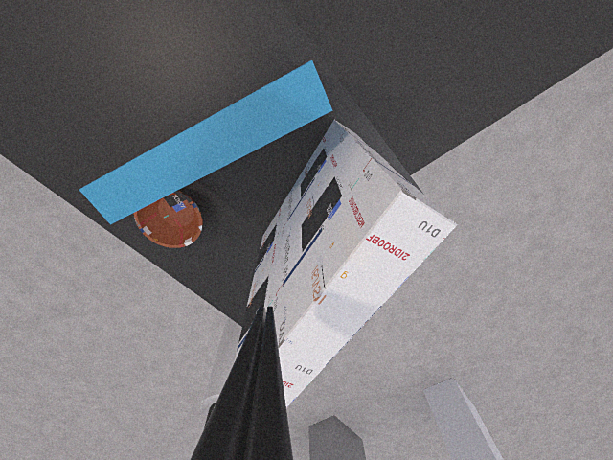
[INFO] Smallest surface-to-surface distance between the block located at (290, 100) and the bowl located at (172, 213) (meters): 0.016
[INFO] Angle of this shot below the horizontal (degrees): 63
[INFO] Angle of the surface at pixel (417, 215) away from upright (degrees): 90
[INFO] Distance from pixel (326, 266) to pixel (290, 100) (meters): 0.108
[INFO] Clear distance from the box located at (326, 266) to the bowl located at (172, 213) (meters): 0.076
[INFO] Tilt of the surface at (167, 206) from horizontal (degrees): 0
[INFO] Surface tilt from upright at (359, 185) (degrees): 0
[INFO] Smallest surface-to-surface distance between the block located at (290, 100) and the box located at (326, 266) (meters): 0.029
